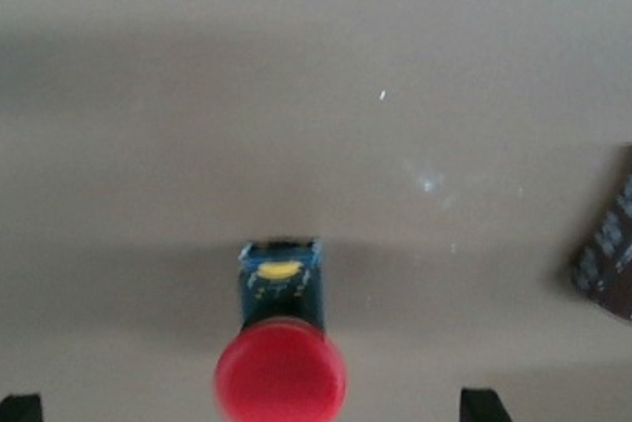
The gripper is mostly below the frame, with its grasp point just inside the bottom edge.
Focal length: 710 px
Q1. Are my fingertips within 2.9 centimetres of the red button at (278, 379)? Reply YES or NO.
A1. NO

